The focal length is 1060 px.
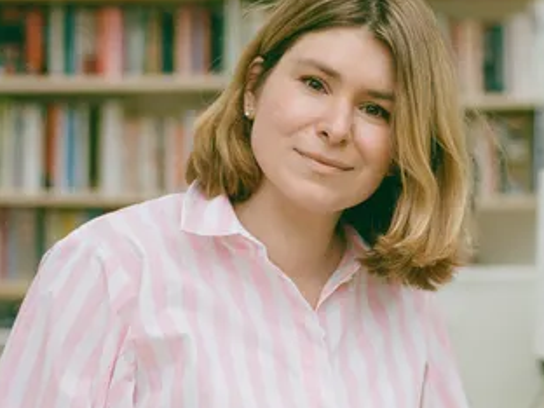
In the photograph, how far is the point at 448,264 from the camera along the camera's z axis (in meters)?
1.21

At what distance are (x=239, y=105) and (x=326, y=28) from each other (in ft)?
0.54

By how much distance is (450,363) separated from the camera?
1.25m

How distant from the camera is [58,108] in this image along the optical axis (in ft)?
10.8

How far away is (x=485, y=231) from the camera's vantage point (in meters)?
3.19

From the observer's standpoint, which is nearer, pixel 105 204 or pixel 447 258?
pixel 447 258

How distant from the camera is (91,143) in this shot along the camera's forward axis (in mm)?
3251

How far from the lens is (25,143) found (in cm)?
329

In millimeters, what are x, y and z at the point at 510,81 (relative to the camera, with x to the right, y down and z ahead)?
(678, -351, 2990)

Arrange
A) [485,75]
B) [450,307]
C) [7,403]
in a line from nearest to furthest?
[7,403], [450,307], [485,75]

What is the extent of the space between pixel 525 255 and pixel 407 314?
2.03 metres

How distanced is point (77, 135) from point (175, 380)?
228cm

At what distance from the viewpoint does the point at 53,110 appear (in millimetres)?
3290

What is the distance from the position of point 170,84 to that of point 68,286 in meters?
2.09

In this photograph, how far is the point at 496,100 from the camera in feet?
9.63

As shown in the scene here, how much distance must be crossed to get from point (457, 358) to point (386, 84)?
0.99 meters

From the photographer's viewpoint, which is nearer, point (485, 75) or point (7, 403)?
point (7, 403)

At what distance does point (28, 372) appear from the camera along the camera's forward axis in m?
1.05

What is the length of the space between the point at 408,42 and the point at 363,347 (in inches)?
13.5

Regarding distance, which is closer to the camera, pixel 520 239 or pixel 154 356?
pixel 154 356

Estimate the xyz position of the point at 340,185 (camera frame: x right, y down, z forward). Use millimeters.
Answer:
(71, -19, 1096)

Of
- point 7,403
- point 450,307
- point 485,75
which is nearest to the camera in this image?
point 7,403

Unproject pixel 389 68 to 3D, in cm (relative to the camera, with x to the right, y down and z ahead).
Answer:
(12, -14, 109)
